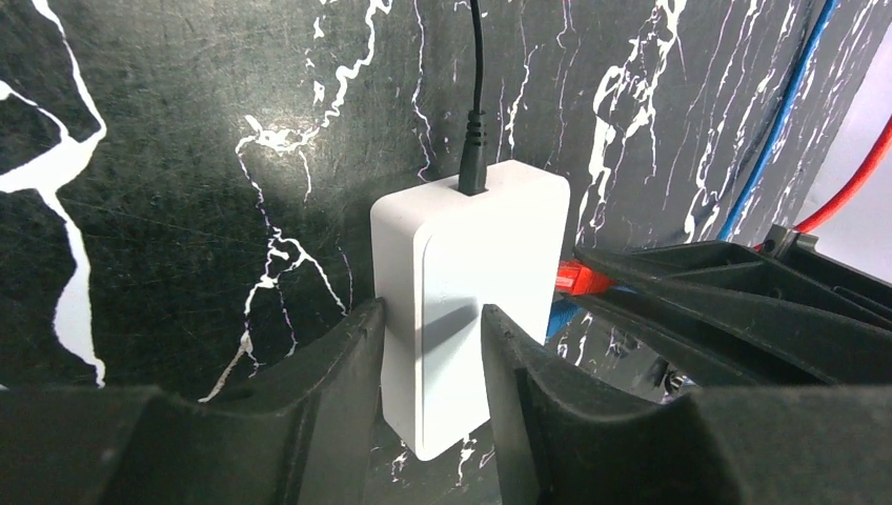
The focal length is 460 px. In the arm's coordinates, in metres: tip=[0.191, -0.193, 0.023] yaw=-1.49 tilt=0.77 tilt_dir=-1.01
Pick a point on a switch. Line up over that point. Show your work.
Switch: at (468, 264)
Spot straight below the gripper: (430, 310)
Offset right in the image ≈ 0.007 m
Offset up in the image ≈ 0.020 m
Image right, in the arm's axes = (cos(yaw), sin(yaw)) = (cos(-1.49), sin(-1.49)) = (0.081, -0.997)
Image up, in the arm's axes = (-sin(yaw), cos(yaw)) = (0.997, 0.081)
Move = offset right × image right + offset up × image up = 0.007 × (0.081, -0.997) + 0.020 × (0.997, 0.081) = (0.021, -0.005) m
New position = tip + move = (0.191, -0.193) + (0.021, -0.005) = (0.212, -0.198) m
Distance to move = √(0.021² + (-0.005)²) = 0.022 m
Lined up already (within 0.02 m)? 0.022 ≥ 0.02, so no
